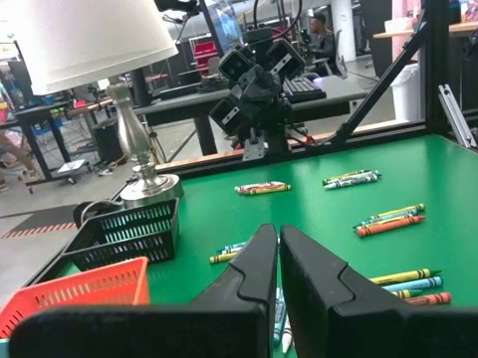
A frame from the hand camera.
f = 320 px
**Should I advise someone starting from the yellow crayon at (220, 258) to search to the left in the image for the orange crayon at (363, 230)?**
no

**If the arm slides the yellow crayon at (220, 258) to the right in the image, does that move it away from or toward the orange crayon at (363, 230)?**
toward

